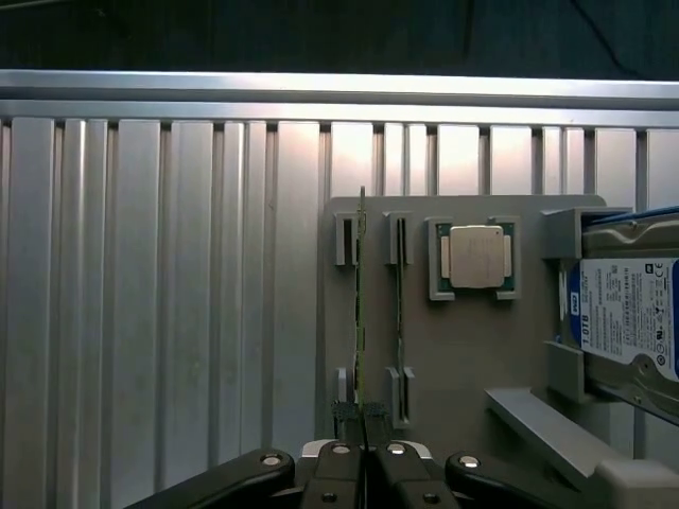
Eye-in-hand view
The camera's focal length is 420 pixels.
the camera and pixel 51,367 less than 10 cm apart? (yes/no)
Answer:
No.
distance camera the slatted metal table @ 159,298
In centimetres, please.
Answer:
30.8 cm.
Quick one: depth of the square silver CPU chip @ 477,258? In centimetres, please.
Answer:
28.9 cm.
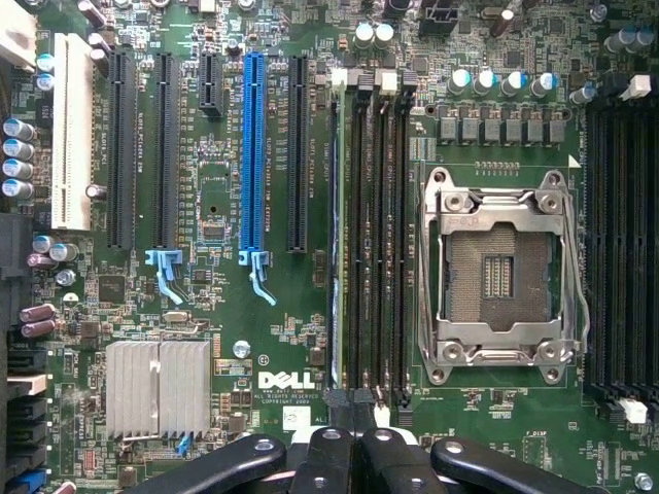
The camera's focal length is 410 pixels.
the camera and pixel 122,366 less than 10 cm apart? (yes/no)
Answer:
No.
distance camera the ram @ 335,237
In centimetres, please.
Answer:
18.9 cm.
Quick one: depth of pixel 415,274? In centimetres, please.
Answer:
19.4 cm.
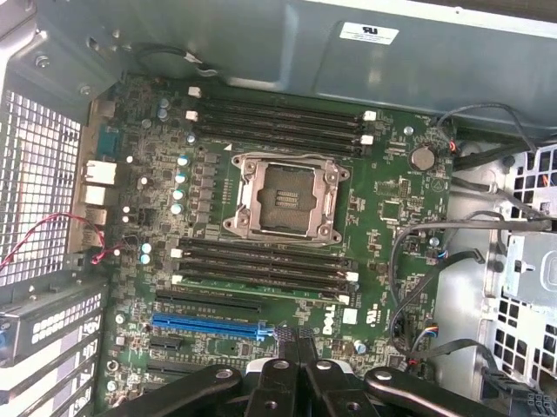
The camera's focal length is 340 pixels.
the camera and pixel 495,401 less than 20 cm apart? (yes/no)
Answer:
No.
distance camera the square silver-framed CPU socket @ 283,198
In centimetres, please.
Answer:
30.1 cm.
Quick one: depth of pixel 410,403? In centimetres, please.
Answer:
8.3 cm.
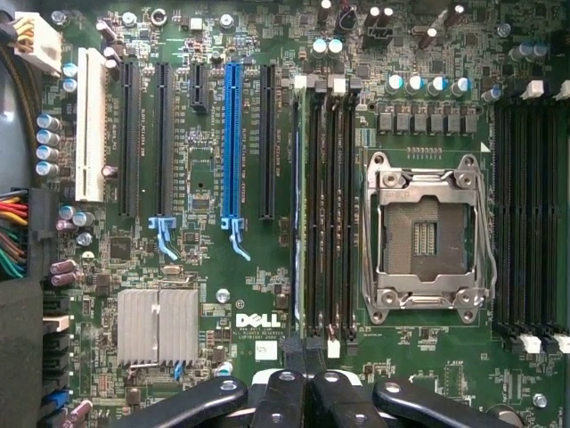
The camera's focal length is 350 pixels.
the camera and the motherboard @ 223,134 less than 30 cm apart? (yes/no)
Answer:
Yes.
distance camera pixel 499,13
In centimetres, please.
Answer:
22.0 cm.
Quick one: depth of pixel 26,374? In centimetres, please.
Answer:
17.4 cm.
